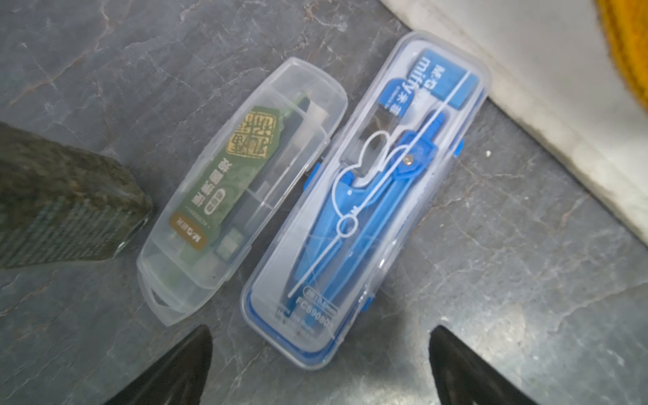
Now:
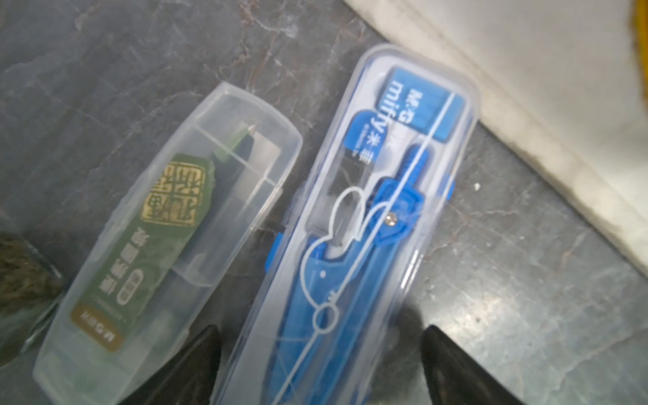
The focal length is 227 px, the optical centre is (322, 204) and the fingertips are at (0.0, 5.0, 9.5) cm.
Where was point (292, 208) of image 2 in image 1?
[332, 145]
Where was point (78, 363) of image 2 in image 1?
[169, 260]
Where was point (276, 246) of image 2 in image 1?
[314, 172]
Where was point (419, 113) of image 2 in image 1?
[440, 84]
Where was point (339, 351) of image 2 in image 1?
[355, 254]
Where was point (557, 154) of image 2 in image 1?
[558, 129]
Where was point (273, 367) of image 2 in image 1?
[301, 257]
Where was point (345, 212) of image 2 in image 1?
[372, 153]
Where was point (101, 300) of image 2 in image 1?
[192, 210]
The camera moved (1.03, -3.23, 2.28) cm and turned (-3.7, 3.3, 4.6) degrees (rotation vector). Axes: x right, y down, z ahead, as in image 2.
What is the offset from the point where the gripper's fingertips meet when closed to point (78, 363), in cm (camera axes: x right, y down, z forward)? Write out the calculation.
Match in image 1: (169, 260)
Lens distortion: small
Corrected for the turn = (169, 260) rotated by (3.7, -3.3, -4.6) degrees = (156, 259)
Parallax in y = 259 - 363 = -104 px
Pixels from centre = 259 - 204 = 55 px
Depth = (focal length · move down - pixels from centre · move ahead) / parallax = (227 · (-3.23) - 55 · 2.28) / (-104) = (-733.21 - 125.4) / (-104) = -858.61 / (-104) = 8.3 cm
Right of the camera ≈ -9.0 cm
Down from the camera ≈ 5.4 cm
Offset = (right, down, depth) - fingertips = (-9.0, 5.4, 8.3) - (0.0, 5.0, 9.5) = (-9.0, 0.4, -1.2) cm
Between the fingers? no
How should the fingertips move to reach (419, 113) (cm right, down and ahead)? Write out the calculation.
Match in image 1: (440, 84)
Lens distortion: small, but non-square pixels can throw off triangulation
Estimated depth ≈ 8.5 cm
Right of the camera ≈ 3.6 cm
Down from the camera ≈ -3.2 cm
Offset = (right, down, depth) - fingertips = (3.6, -3.2, 8.5) - (0.0, 5.0, 9.5) = (3.6, -8.2, -1.0) cm
Between the fingers? no
